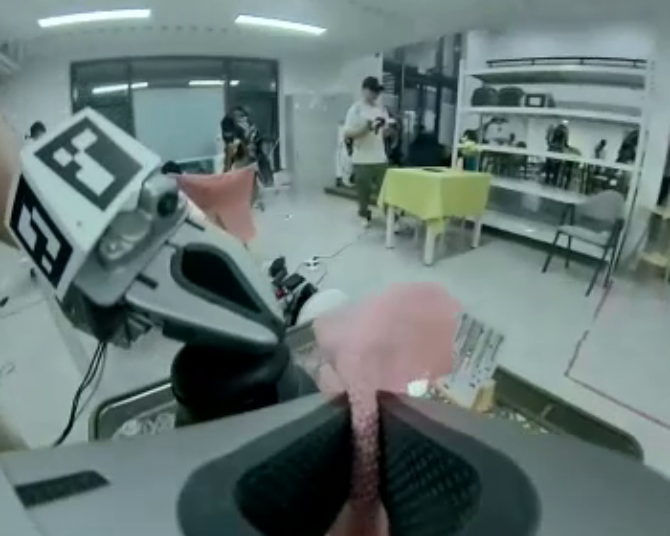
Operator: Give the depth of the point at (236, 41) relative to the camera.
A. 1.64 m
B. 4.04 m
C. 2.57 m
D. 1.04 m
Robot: B
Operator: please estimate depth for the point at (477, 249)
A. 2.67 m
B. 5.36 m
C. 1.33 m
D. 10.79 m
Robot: A
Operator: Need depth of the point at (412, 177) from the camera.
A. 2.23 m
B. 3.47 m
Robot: A
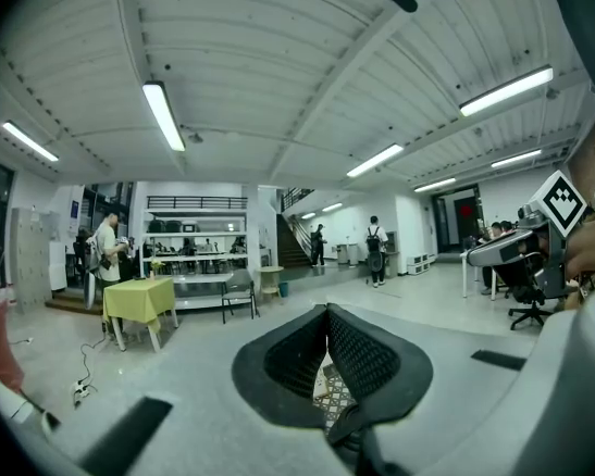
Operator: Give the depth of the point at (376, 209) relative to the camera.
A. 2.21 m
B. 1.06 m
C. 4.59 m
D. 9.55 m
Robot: C
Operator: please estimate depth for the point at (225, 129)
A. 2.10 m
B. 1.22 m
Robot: A
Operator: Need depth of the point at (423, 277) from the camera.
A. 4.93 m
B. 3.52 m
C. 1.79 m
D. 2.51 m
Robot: B
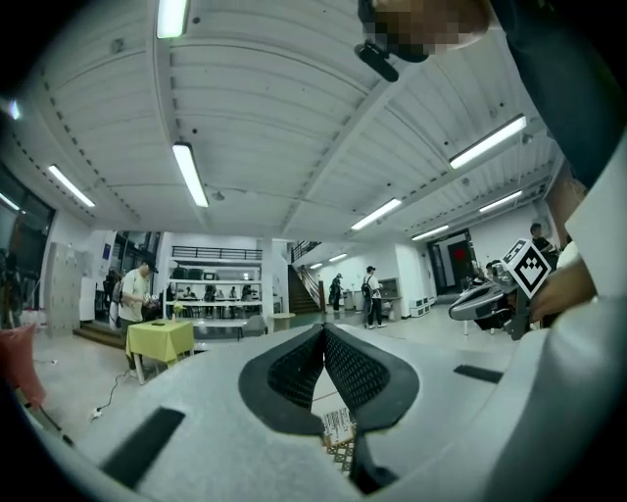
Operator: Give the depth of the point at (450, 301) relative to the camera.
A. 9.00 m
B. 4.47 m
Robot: B
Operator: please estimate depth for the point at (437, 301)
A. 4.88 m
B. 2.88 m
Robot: A
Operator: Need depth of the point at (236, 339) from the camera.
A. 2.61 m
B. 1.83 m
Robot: A
